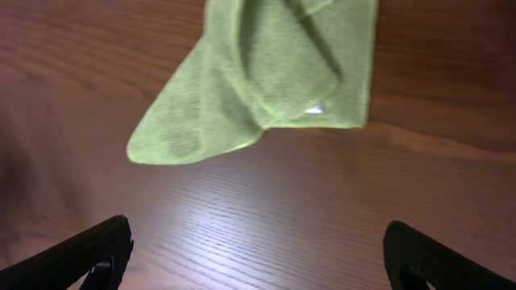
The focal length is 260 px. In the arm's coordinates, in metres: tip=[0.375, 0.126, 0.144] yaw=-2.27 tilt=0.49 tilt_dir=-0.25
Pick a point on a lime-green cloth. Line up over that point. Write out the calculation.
Lime-green cloth: pixel (278, 61)
Spot straight below the gripper: (293, 183)
Error right in the picture: about -0.011 m
Error up in the picture: about 0.106 m
Picture right, in the arm's axes = (cos(yaw), sin(yaw)) = (cos(-2.27), sin(-2.27)) = (-0.644, -0.765)
Picture up, in the arm's axes = (-sin(yaw), cos(yaw)) = (0.765, -0.644)
Move = error right * picture right + error up * picture up = -0.011 * (-0.644, -0.765) + 0.106 * (0.765, -0.644) = (0.088, -0.060) m
New position = tip + move = (0.375, 0.126) + (0.088, -0.060) = (0.463, 0.066) m
Distance to move = sqrt(0.088^2 + (-0.060)^2) = 0.107 m
Lined up already (within 0.02 m)? 0.107 >= 0.02, so no
